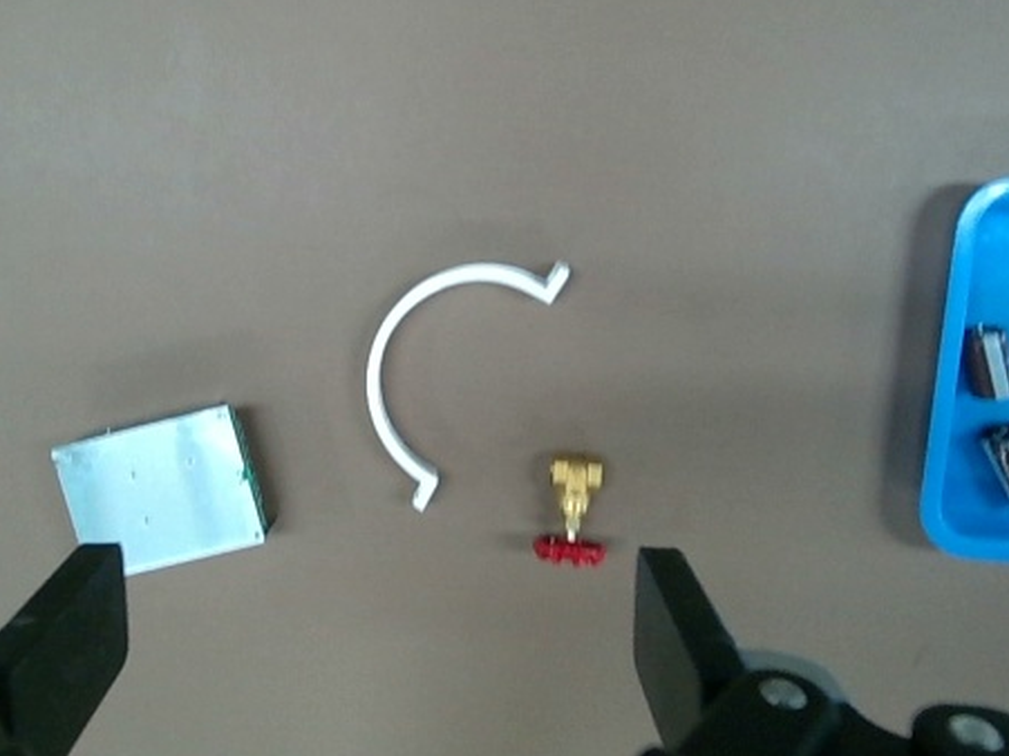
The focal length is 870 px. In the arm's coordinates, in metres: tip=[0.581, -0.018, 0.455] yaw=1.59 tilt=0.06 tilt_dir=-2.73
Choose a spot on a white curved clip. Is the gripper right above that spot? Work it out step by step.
White curved clip: pixel (544, 289)
Going straight down, the gripper lands at: (435, 330)
Offset right in the picture: about 0.076 m
Offset up in the picture: about 0.030 m
Picture right, in the arm's axes = (cos(yaw), sin(yaw)) = (cos(1.59), sin(1.59)) = (-0.019, 1.000)
Picture up, in the arm's axes = (-sin(yaw), cos(yaw)) = (-1.000, -0.019)
Move = offset right * picture right + offset up * picture up = 0.076 * (-0.019, 1.000) + 0.030 * (-1.000, -0.019) = (-0.031, 0.075) m
New position = tip + move = (0.581, -0.018) + (-0.031, 0.075) = (0.550, 0.057) m
Distance to move = sqrt((-0.031)^2 + 0.075^2) = 0.081 m
Lined up (within 0.02 m)? 0.081 >= 0.02, so no
